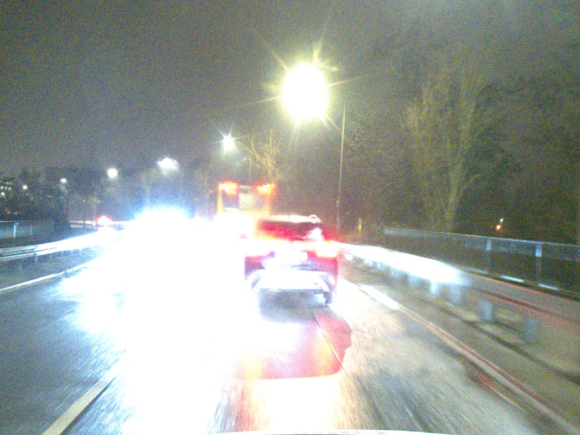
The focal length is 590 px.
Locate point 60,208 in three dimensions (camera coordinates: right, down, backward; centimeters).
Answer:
(-1466, -57, -3791)

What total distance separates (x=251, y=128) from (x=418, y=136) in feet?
75.4

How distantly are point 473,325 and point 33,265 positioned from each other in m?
12.5

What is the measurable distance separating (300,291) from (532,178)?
515 inches

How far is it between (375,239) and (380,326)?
2068 cm

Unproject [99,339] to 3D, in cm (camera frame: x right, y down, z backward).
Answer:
(-236, 144, -735)

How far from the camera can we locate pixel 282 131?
39876 mm

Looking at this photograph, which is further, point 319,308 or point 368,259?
point 368,259

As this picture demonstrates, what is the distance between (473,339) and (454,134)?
14067 mm

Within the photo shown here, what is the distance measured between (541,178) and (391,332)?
541 inches

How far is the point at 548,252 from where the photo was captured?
12041 mm

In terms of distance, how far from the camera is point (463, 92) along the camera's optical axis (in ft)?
64.2

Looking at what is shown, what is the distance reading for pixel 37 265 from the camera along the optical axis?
52.6 feet

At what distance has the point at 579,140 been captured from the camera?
17.8 m

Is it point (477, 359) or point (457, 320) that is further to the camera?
point (457, 320)

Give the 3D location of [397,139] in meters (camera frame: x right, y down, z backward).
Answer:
(4.61, -3.20, -24.90)

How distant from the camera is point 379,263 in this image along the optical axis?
15.0 m

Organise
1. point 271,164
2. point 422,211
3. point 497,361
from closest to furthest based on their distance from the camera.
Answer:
point 497,361
point 422,211
point 271,164

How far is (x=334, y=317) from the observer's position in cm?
917

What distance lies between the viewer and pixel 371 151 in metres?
25.9

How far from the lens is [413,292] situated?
11.3 m

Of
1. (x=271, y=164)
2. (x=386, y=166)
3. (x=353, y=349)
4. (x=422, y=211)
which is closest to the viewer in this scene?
(x=353, y=349)

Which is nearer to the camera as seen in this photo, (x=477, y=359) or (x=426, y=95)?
(x=477, y=359)
